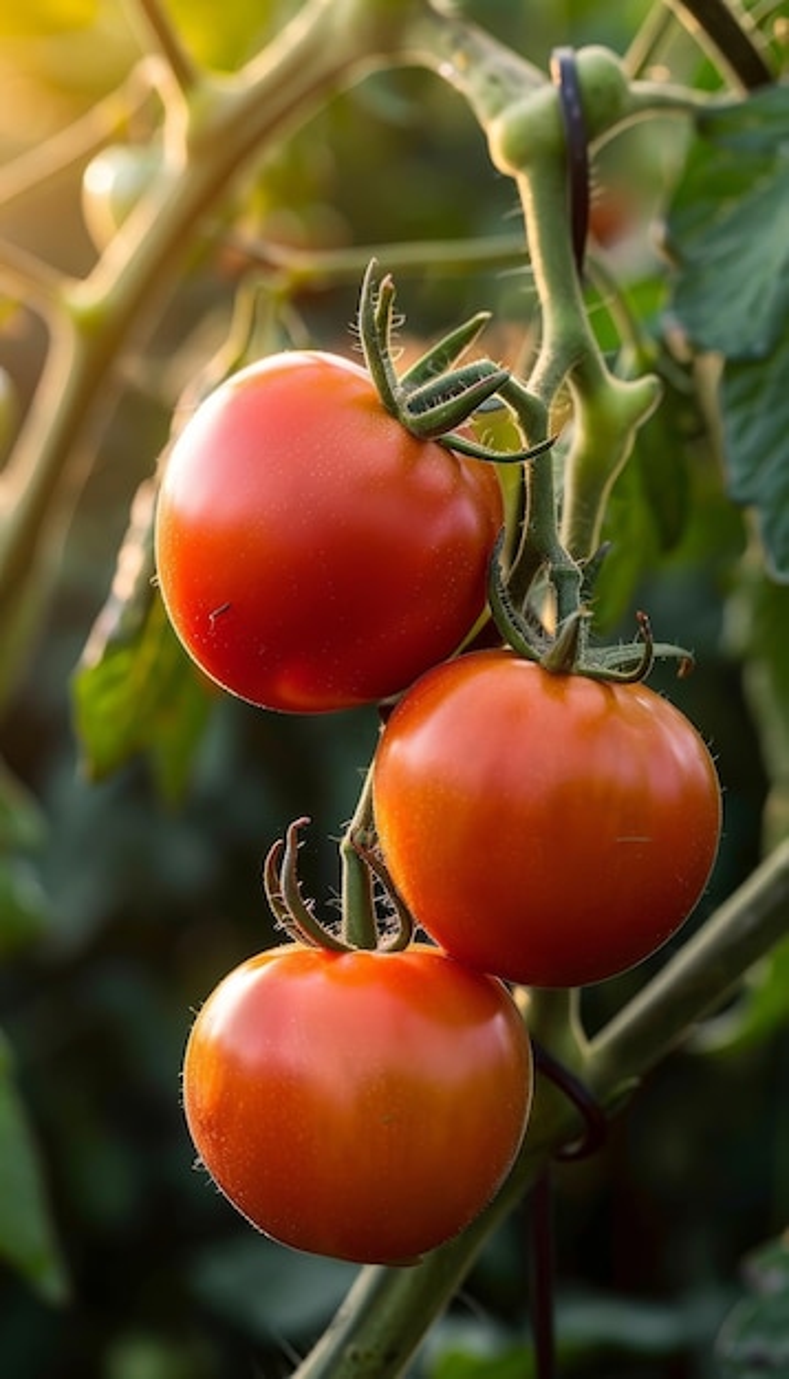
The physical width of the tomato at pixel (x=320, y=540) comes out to 7cm.
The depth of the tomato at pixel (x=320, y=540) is 53cm.
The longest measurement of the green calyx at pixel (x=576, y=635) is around 4cm.
